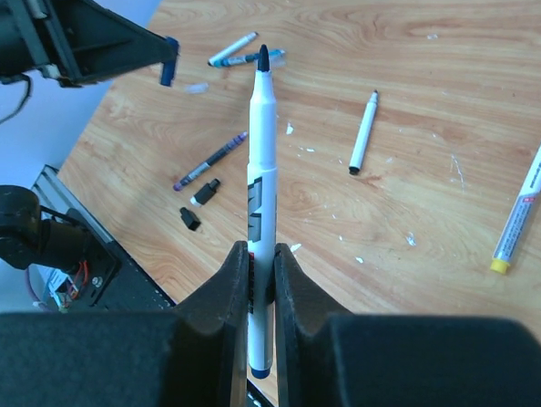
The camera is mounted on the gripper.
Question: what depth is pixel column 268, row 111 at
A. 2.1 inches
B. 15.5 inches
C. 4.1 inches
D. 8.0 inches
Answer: C.

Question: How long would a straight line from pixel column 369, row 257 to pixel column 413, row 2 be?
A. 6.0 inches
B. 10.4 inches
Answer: B.

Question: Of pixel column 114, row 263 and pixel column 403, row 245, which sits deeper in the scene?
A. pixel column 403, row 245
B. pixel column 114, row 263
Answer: B.

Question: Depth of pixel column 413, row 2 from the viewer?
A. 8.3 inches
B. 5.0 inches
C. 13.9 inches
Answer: C.

